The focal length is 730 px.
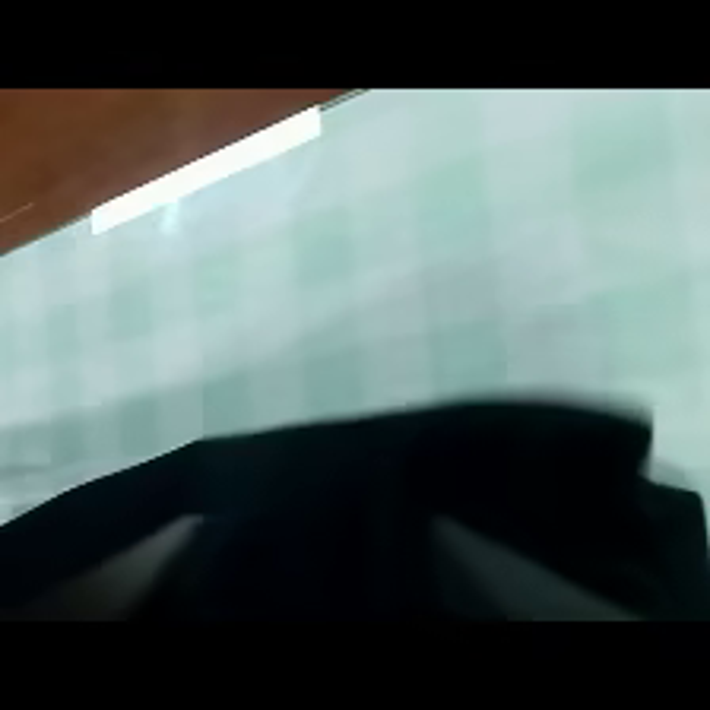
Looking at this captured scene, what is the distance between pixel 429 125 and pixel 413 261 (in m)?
0.07

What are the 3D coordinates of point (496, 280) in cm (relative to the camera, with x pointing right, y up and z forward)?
(9.3, 5.7, 36.1)

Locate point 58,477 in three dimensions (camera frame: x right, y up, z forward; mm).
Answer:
(-189, -63, 551)

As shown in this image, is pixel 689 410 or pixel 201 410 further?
pixel 201 410

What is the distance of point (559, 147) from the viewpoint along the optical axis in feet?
1.13

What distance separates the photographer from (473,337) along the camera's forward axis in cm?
36.7

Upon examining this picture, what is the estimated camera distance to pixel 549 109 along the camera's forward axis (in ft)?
1.15

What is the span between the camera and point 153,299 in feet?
1.65

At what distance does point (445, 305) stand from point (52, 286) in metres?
0.34

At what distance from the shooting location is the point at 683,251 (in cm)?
31.3

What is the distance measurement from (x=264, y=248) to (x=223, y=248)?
34 millimetres

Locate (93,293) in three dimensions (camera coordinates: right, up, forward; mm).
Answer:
(-160, 76, 541)

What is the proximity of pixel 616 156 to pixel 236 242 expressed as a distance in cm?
22.7

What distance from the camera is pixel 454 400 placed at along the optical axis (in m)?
0.37

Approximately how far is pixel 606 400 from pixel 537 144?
0.13 m

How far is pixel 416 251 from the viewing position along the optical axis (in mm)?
387

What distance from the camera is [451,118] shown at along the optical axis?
379mm

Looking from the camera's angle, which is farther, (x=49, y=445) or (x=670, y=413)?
(x=49, y=445)

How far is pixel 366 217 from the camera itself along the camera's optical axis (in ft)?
1.33

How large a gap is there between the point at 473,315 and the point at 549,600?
0.24 meters

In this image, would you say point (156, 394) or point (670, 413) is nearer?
point (670, 413)
